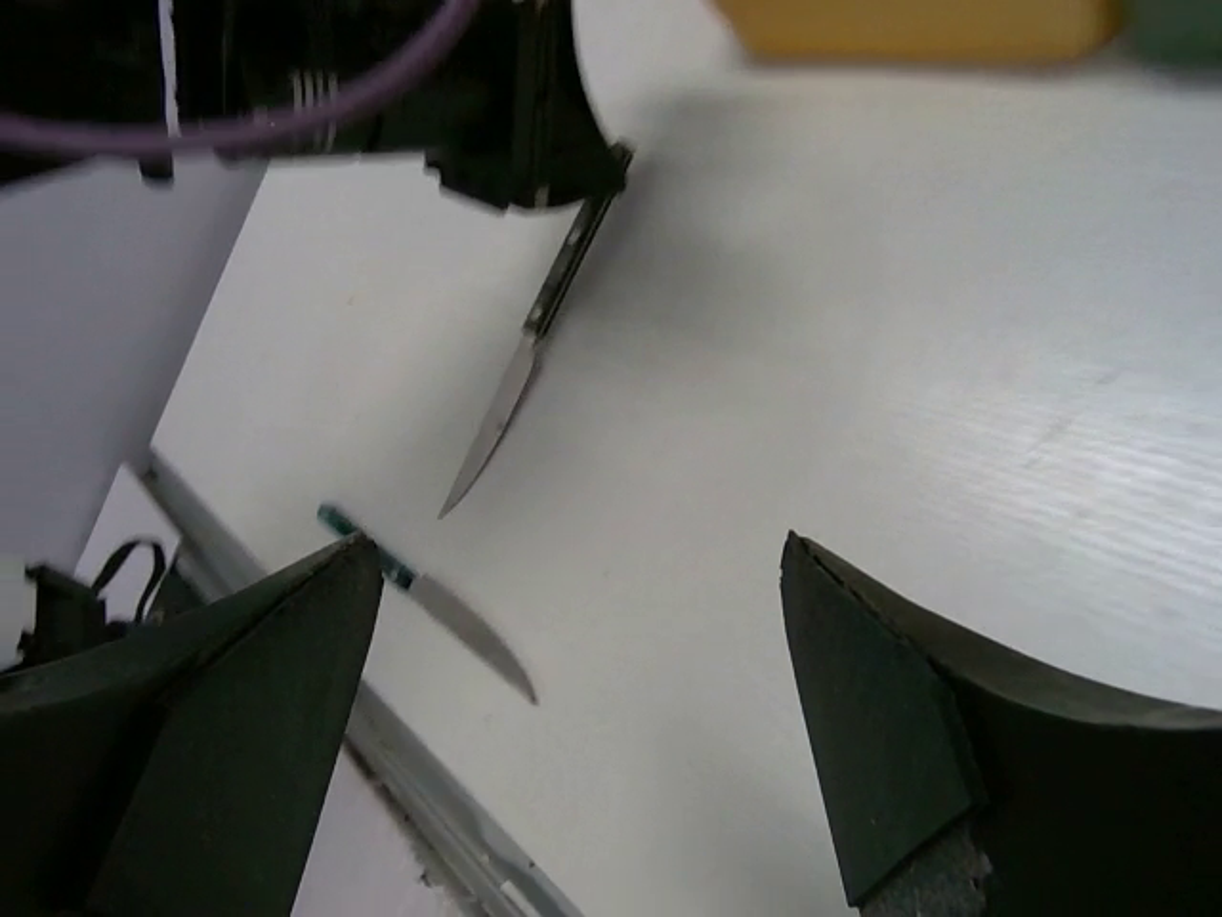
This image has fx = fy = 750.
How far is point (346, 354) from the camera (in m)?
0.55
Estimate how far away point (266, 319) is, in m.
0.65
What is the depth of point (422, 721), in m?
0.41
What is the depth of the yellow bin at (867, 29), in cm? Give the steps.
Actual size ≈ 16.6 cm
Opposite edges: (736, 31), (1116, 31)
Size in pixels = 1116 − 736 = 380 px
Depth = focal length × actual size ÷ size in pixels = 750 × 16.6 ÷ 380 = 32.8 cm
